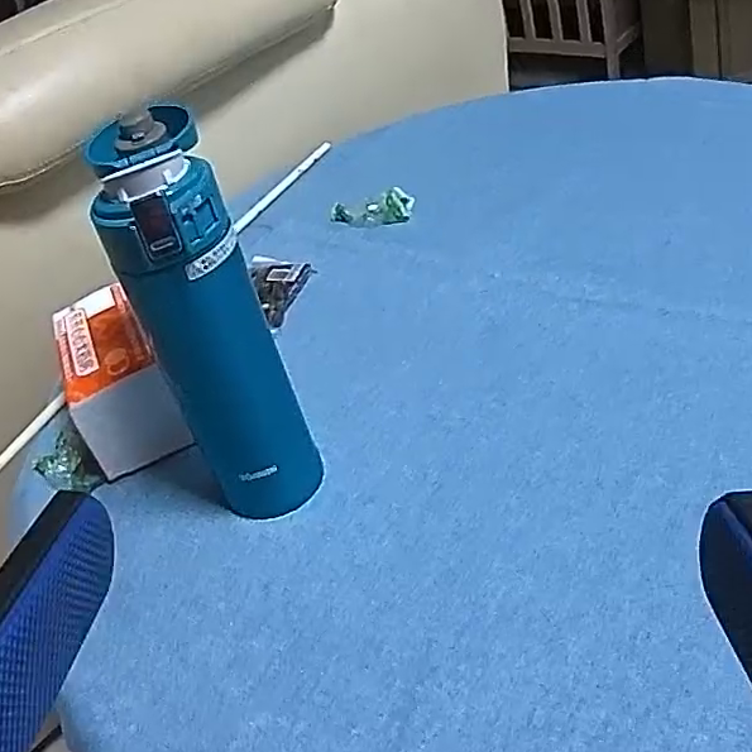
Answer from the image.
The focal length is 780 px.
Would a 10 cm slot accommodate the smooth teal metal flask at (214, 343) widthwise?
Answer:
yep
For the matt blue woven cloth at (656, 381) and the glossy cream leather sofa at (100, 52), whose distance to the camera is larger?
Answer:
The glossy cream leather sofa lies farther out.
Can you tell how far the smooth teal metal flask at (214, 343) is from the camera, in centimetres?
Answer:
Looks like 38 cm.
